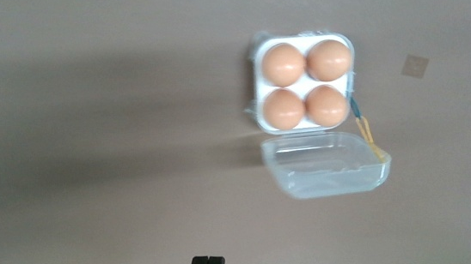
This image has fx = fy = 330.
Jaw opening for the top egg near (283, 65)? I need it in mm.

39 millimetres

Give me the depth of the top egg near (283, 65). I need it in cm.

31.2 centimetres

